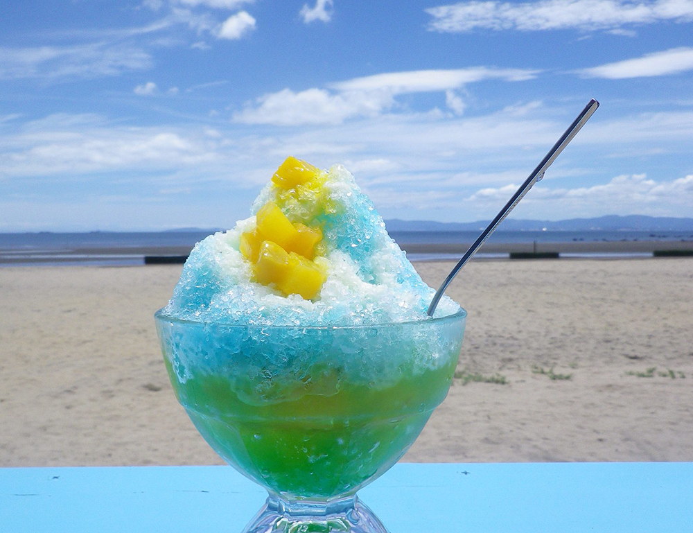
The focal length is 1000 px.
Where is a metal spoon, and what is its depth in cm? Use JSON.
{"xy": [519, 196], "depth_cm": 41.4}
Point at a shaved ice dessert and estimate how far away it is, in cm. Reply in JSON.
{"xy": [303, 261], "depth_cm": 43.7}
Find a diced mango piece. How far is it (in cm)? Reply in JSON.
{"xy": [302, 278], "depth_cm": 42.6}
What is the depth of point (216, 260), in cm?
44.4
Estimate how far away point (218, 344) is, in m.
0.41
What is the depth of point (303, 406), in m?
0.41
